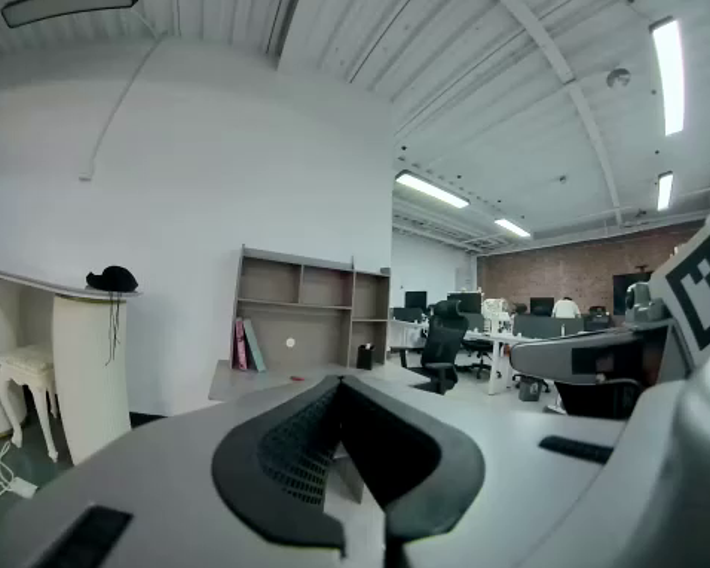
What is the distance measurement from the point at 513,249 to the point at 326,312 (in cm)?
570.7

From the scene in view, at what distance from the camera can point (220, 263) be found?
40.83 inches

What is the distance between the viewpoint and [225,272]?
1048mm

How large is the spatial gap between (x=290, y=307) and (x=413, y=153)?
2.46 metres

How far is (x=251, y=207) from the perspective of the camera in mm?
1119

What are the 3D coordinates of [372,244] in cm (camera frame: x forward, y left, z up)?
(149.9, -11.7, 26.6)

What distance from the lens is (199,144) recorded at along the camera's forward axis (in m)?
0.96

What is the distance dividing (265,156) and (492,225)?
494.9cm

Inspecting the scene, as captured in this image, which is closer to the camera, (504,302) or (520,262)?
(504,302)

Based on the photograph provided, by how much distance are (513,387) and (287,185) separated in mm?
3718

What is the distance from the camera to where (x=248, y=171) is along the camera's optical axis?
3.639 feet

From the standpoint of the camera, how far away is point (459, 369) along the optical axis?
11.974 feet

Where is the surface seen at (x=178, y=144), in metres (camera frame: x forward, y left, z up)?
(0.905, 0.980, 0.774)

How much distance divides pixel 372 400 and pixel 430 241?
5.36m

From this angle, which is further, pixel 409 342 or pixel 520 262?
pixel 520 262

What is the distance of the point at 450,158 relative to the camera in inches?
100.45

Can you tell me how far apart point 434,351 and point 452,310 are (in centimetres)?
44.4

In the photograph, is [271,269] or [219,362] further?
[271,269]

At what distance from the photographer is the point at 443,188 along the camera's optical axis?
2.51 m

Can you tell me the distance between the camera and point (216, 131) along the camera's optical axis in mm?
1008

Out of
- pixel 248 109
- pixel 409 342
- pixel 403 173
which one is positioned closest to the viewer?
pixel 248 109

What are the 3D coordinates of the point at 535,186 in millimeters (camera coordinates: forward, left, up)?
(2873, -2891, 1485)

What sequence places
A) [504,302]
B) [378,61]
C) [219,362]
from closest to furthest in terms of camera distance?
1. [219,362]
2. [378,61]
3. [504,302]
